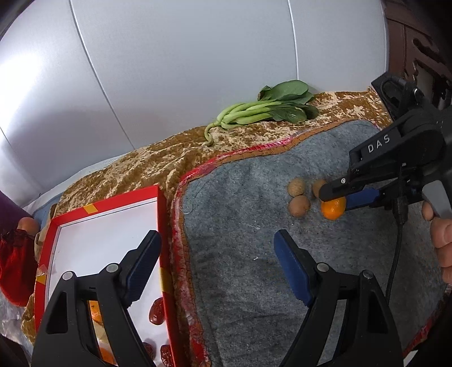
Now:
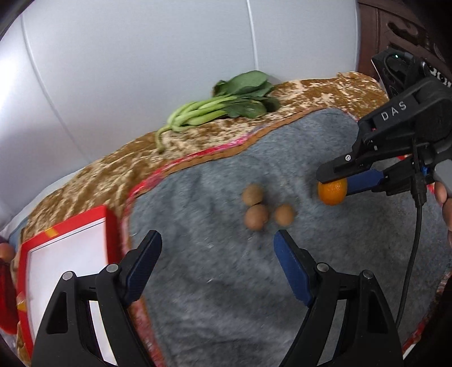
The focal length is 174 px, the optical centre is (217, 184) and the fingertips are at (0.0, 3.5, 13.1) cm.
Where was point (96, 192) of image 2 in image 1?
[143, 175]
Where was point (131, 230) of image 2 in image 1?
[184, 209]
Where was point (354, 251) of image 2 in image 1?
[376, 242]
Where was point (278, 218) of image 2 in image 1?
[317, 209]
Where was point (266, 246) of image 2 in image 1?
[306, 232]
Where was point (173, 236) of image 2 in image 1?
[224, 218]
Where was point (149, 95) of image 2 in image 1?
[200, 92]
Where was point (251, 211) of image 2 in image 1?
[295, 201]
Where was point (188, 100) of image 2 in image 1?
[235, 101]
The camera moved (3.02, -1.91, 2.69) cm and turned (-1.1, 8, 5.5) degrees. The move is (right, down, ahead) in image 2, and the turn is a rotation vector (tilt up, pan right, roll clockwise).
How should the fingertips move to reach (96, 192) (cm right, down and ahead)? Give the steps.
In image 1: (143, 175)
Lens distortion: too large to triangulate
Estimated depth ≈ 22.9 cm
Right of the camera ≈ -19.3 cm
Down from the camera ≈ 1.2 cm
Offset = (right, down, depth) − fingertips = (-19.3, 1.2, 22.9) − (0.0, 3.5, 13.1) = (-19.3, -2.3, 9.8) cm
Between the fingers? no
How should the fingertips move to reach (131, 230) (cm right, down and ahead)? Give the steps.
In image 1: (184, 209)
Lens distortion: too large to triangulate
Estimated depth ≈ 17.1 cm
Right of the camera ≈ -9.5 cm
Down from the camera ≈ 5.1 cm
Offset = (right, down, depth) − fingertips = (-9.5, 5.1, 17.1) − (0.0, 3.5, 13.1) = (-9.5, 1.6, 4.0) cm
Between the fingers? no
